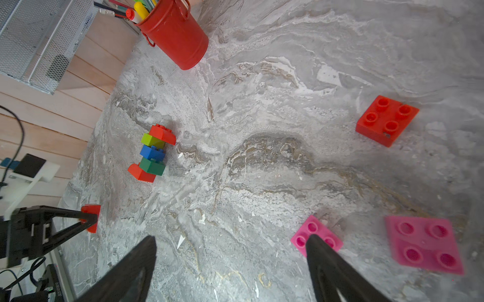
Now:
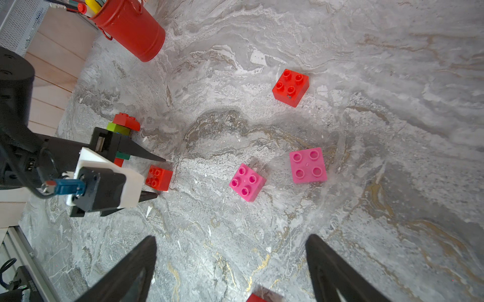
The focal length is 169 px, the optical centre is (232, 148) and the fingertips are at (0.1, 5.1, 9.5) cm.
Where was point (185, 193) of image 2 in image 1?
[225, 231]
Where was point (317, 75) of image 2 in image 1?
[425, 106]
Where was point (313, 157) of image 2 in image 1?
[439, 235]
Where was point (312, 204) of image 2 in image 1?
[423, 299]
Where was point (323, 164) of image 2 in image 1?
[456, 249]
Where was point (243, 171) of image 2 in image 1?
[315, 227]
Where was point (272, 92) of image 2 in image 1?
[355, 123]
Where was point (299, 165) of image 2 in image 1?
[410, 241]
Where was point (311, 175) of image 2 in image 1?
[434, 262]
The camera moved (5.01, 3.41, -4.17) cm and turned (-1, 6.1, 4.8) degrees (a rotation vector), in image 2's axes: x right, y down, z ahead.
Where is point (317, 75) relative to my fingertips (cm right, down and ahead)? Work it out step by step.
Same point in image 1: (425, 106)
Lens distortion: small
Without the rotation = (425, 106) rotated by (1, -6.1, -4.8) degrees = (385, 94)
Parallax in x = 385 - 317 = 68 px
Pixels from centre = 385 - 232 = 153 px
Depth = (focal length × move right - pixels from centre × move ahead) / parallax = (169 × 5.01 - 153 × (-4.17)) / 68 = (846.69 - (-638.01)) / 68 = 1484.7 / 68 = 21.8 cm
Right of the camera ≈ 11.0 cm
Down from the camera ≈ -8.8 cm
Offset = (right, down, depth) - fingertips = (11.0, -8.8, 21.8) - (0.1, 5.1, 9.5) = (10.9, -13.9, 12.3) cm
If I closed now, would that point be between the fingertips? no
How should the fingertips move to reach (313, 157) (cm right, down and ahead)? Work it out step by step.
Same point in image 1: (439, 235)
Lens distortion: small
Without the rotation = (439, 235) rotated by (1, -6.1, -4.8) degrees = (403, 207)
Parallax in x = 403 - 313 = 90 px
Pixels from centre = 403 - 232 = 171 px
Depth = (focal length × move right - pixels from centre × move ahead) / parallax = (169 × 5.01 - 171 × (-4.17)) / 90 = (846.69 - (-713.07)) / 90 = 1559.76 / 90 = 17.3 cm
Right of the camera = (x - centre x) × depth / focal length = (313 - 232) × 17.3 / 169 = 8.3 cm
Down from the camera = (y - centre y) × depth / focal length = (157 - 148) × 17.3 / 169 = 0.9 cm
Offset = (right, down, depth) - fingertips = (8.3, 0.9, 17.3) - (0.1, 5.1, 9.5) = (8.2, -4.2, 7.8) cm
If I closed now, would that point be between the fingertips? no
